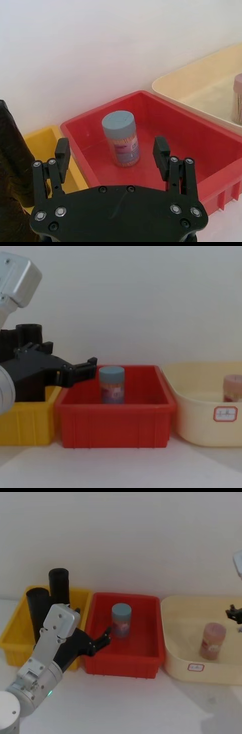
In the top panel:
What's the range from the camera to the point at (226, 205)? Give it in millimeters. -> approximately 258 mm
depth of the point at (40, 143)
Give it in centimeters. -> approximately 34.9 cm
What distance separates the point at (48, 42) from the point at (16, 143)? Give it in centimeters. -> approximately 17.9 cm
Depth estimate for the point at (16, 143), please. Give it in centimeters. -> approximately 24.4 cm
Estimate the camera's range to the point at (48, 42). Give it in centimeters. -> approximately 32.2 cm
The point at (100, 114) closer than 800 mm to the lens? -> yes
